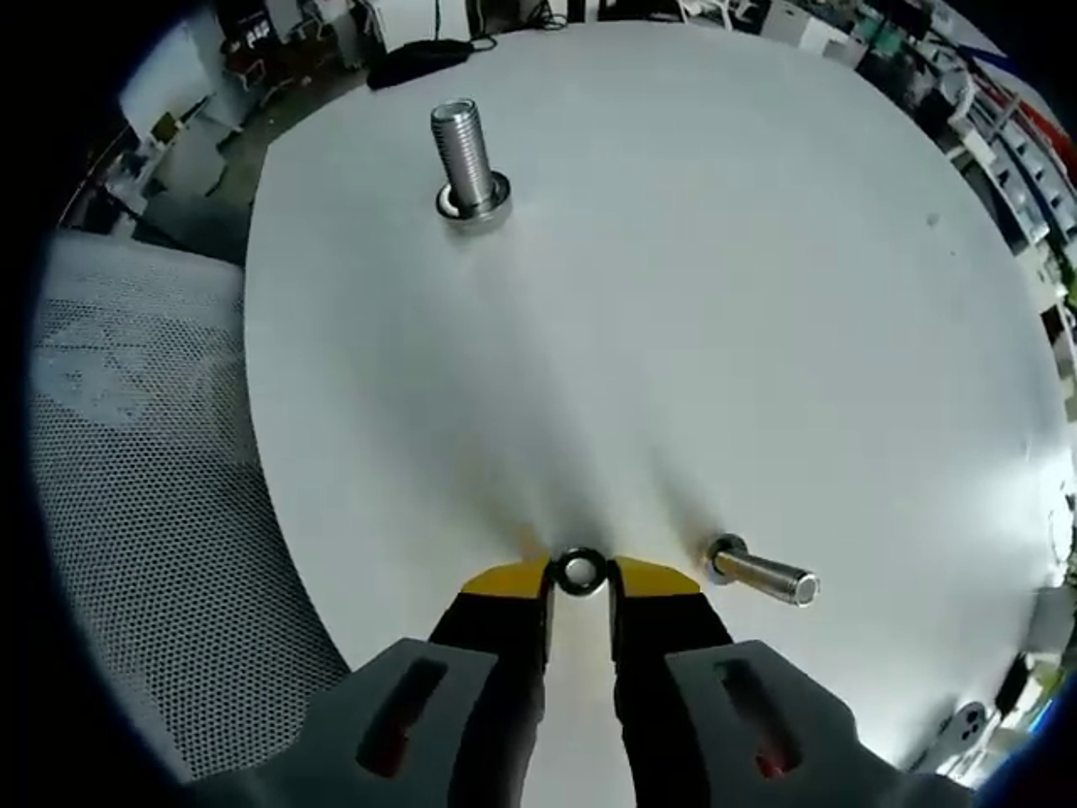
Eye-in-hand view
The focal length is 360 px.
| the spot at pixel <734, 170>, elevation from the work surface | 0 mm. |
